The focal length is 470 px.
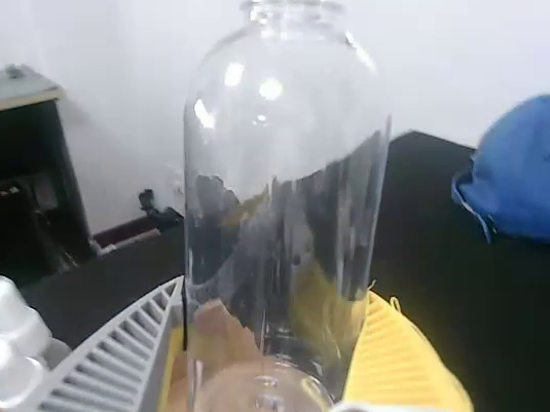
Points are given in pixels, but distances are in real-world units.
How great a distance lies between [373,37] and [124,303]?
0.617 m

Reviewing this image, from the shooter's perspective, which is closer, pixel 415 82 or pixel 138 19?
pixel 415 82

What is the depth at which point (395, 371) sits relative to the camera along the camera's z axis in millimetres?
95

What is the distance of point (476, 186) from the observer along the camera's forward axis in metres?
0.527

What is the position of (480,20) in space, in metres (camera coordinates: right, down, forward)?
(0.285, -0.259, 0.674)

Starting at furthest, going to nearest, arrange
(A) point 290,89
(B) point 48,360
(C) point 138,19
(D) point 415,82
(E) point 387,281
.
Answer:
(C) point 138,19 > (D) point 415,82 > (E) point 387,281 > (B) point 48,360 > (A) point 290,89

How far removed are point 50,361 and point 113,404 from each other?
0.187 meters

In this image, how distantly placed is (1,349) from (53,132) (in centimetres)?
148.7

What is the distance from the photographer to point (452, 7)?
69.7 centimetres

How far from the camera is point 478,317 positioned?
1.375 ft

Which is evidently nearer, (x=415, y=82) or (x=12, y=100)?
(x=415, y=82)

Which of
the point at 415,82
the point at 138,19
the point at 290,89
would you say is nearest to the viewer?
the point at 290,89

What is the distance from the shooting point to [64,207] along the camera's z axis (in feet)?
5.322

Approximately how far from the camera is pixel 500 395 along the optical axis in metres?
0.347

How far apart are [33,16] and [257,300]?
5.539 ft

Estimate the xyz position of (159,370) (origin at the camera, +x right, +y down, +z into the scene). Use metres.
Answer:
(-0.024, 0.034, 0.096)

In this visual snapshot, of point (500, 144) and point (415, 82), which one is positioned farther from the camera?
point (415, 82)

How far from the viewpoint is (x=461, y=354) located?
0.381 m

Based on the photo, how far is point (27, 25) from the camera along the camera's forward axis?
149.3cm

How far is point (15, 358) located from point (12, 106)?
4.811 ft

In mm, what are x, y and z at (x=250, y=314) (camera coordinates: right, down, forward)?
(-6, 25, 106)

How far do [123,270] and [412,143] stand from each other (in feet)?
1.784

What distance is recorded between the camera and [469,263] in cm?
49.3
